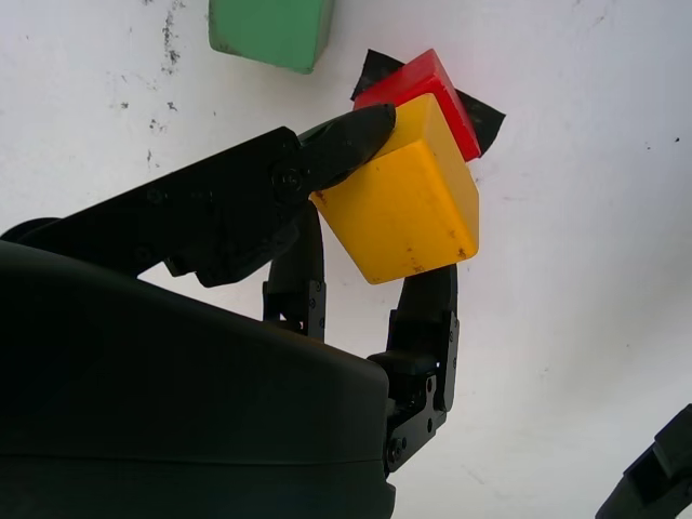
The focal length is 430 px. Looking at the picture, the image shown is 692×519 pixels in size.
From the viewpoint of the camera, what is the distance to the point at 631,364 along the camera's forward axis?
364 millimetres

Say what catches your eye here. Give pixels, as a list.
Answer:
- yellow block [400, 207]
- red block [427, 87]

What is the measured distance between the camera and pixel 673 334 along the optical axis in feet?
1.10

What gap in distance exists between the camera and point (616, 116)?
0.768ft

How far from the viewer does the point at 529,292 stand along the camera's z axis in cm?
32.4

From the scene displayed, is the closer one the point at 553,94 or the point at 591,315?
the point at 553,94

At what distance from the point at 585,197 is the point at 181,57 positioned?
256mm

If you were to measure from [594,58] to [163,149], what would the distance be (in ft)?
0.84

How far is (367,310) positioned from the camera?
0.35m

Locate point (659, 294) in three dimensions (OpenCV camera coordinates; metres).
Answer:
(0.224, 0.025, 0.311)

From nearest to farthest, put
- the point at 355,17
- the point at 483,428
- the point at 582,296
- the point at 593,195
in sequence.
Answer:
the point at 355,17 → the point at 593,195 → the point at 582,296 → the point at 483,428

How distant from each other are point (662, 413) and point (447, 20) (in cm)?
41.2

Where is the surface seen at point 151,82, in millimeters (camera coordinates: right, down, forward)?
(-119, -105, 247)

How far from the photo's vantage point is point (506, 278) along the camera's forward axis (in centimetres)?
31.7

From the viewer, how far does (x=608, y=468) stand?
48.9cm

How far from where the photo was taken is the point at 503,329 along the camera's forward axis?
35.4 centimetres

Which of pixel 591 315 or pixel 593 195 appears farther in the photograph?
pixel 591 315
